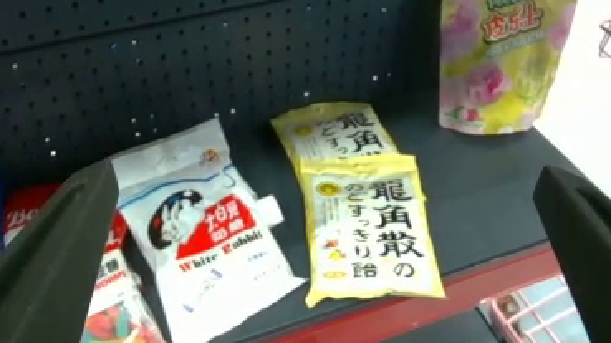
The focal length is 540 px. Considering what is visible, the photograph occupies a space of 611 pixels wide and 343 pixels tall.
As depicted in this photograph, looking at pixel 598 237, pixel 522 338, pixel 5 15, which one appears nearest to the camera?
pixel 598 237

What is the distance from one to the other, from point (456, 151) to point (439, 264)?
0.182 metres

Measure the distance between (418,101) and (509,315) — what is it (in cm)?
44.1

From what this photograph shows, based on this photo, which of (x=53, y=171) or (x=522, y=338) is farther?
(x=522, y=338)

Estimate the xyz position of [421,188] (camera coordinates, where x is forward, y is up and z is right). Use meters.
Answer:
(0.632, -0.020, 0.133)

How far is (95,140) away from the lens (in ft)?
2.042

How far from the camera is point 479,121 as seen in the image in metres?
0.685

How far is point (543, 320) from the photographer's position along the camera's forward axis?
3.285 feet

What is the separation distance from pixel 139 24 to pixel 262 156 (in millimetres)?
203

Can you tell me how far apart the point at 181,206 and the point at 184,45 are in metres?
0.181

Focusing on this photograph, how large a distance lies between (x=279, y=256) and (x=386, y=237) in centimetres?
11.0

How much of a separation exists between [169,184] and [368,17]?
309mm

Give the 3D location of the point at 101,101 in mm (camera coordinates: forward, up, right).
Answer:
(598, 76, -225)

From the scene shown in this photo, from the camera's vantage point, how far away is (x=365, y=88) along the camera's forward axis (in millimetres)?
726

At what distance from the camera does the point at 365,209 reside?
0.573 meters

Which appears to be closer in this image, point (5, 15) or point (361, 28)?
point (5, 15)

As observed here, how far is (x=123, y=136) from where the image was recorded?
0.635m

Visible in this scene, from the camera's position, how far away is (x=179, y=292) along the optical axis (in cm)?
49.1

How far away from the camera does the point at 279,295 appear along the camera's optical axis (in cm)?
51.2

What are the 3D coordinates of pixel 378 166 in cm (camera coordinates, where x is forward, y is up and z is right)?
(62.5, 0.5, 8.3)

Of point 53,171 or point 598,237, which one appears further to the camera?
point 53,171

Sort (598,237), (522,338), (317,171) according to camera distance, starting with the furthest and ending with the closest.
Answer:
1. (522,338)
2. (317,171)
3. (598,237)

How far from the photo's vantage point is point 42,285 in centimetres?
8.8
